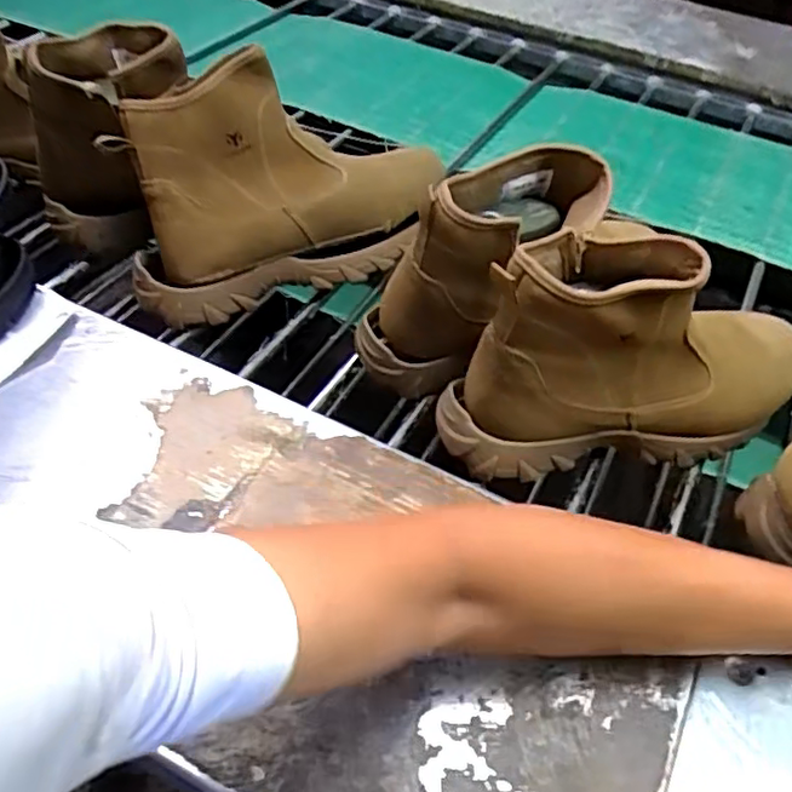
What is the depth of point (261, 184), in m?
0.582
